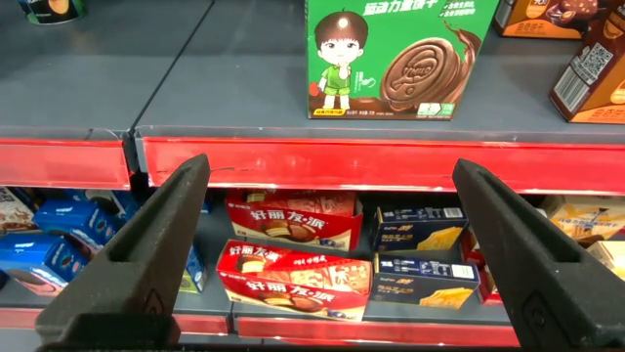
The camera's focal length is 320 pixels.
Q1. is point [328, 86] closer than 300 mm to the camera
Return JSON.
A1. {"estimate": true}

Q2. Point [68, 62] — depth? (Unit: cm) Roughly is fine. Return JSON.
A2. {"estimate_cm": 33}

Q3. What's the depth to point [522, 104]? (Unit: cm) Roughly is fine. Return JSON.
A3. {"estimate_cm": 25}

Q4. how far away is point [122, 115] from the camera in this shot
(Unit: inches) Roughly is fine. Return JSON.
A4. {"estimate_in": 11}

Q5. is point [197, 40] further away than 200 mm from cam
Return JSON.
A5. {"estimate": true}

